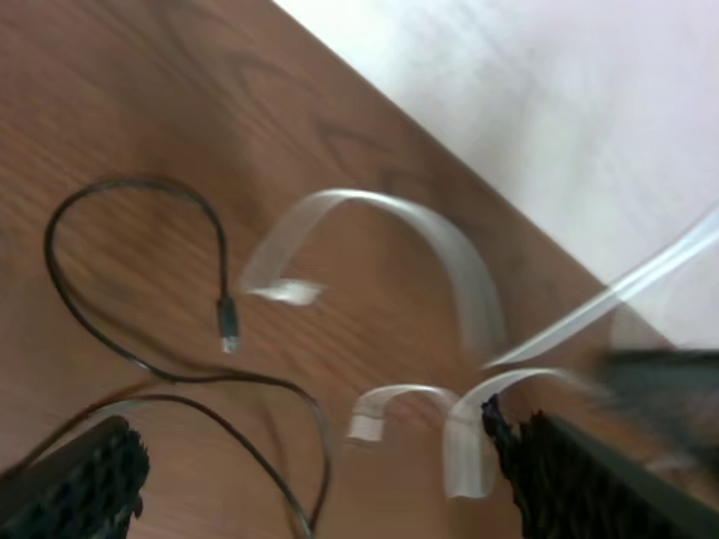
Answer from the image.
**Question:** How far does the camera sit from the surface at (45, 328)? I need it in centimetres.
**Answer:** 32

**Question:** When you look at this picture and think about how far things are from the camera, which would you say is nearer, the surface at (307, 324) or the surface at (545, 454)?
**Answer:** surface at (545, 454)

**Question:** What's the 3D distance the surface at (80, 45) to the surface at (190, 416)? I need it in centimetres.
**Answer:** 31

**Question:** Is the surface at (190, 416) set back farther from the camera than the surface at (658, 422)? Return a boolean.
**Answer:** true

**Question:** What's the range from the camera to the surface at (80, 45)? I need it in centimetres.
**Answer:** 37

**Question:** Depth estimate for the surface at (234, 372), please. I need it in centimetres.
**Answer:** 40

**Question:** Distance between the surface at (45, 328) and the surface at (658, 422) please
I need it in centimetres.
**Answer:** 36

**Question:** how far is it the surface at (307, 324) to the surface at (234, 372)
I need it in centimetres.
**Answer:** 9

